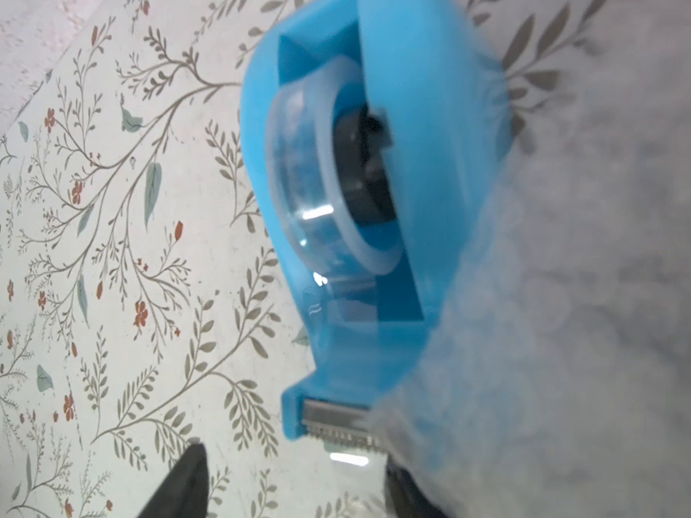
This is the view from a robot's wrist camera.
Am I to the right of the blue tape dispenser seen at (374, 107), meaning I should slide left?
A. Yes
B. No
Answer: B
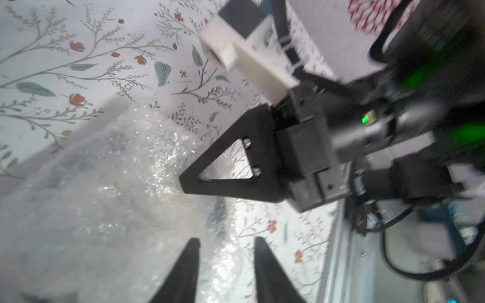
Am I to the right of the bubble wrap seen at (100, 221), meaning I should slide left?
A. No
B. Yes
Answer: B
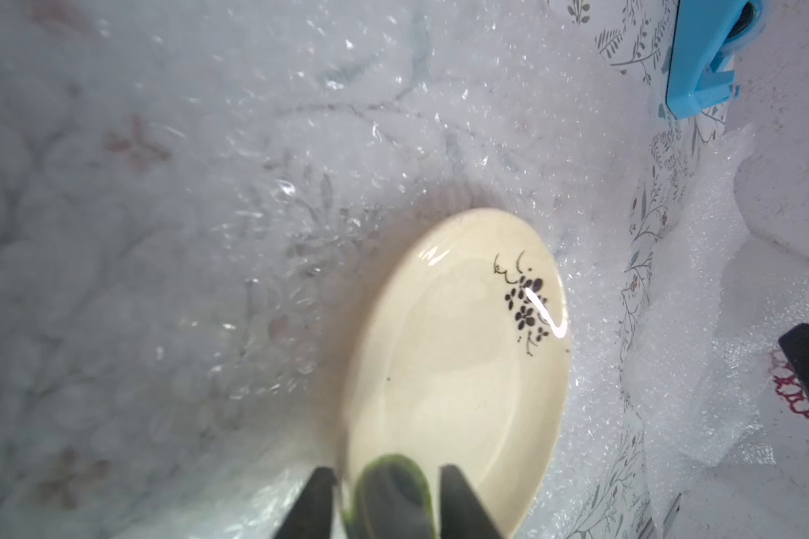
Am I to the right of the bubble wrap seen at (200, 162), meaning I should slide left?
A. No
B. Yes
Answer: B
